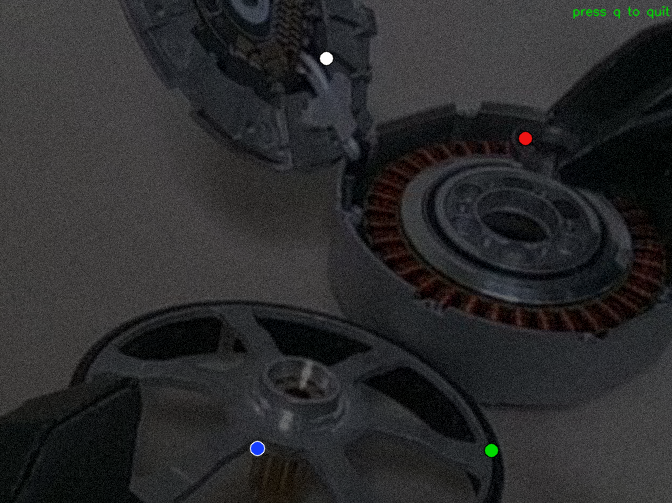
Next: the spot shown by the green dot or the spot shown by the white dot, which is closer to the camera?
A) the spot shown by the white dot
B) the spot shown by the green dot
B)
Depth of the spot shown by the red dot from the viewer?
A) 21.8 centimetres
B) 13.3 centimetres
A)
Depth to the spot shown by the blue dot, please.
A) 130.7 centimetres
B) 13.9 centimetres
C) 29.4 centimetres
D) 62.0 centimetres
B)
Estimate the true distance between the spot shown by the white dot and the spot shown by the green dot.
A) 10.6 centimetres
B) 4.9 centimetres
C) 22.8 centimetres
A)
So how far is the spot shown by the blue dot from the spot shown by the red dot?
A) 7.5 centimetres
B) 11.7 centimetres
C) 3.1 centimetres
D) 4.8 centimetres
B)
